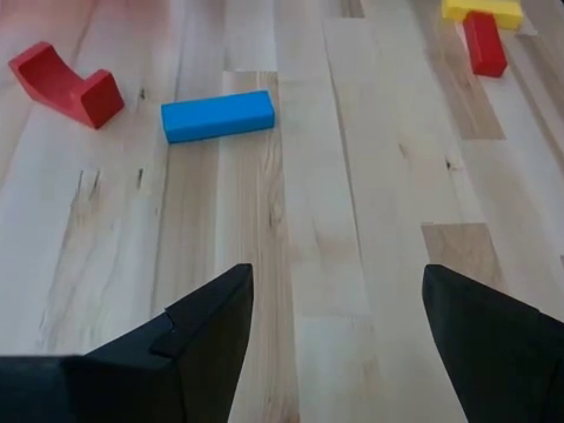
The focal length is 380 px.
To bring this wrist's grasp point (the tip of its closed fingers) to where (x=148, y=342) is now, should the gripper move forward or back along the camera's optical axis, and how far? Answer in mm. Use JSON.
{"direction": "back", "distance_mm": 46}

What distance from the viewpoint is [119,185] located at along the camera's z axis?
0.819 ft

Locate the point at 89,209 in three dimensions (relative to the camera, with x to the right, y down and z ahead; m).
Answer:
(-0.117, -0.001, 0.240)

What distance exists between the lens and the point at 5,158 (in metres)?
0.256

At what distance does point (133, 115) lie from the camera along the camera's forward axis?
281mm

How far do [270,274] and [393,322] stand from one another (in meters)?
0.075

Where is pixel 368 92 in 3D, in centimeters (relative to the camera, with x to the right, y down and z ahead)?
(7.1, -9.7, 30.7)

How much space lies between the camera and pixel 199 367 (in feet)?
0.215

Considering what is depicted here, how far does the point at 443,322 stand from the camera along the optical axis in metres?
0.090

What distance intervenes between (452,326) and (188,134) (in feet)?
0.722

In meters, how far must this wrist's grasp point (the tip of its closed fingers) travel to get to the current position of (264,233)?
0.131

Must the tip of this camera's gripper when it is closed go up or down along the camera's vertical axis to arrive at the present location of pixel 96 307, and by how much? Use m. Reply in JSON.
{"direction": "down", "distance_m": 0.031}

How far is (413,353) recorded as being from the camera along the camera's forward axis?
0.664 feet

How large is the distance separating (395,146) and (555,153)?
130 mm

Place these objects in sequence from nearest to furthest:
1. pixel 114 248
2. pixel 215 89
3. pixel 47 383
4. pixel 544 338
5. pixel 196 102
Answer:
pixel 47 383, pixel 544 338, pixel 114 248, pixel 196 102, pixel 215 89

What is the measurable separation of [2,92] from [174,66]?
12.2cm

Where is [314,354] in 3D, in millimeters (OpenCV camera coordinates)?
(17, 76, 201)

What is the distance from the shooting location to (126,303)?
0.692ft

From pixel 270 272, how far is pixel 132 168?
0.383 feet

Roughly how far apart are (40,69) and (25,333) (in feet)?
0.579

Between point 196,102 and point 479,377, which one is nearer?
point 479,377

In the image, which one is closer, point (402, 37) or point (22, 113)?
point (22, 113)

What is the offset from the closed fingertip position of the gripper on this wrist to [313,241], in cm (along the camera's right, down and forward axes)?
(0.3, -0.2, 12.7)

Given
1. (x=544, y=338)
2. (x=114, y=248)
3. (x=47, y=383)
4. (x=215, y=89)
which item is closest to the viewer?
(x=47, y=383)

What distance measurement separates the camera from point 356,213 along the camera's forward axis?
24.7 cm

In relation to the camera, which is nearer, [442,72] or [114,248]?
[114,248]

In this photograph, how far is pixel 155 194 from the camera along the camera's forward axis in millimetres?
247
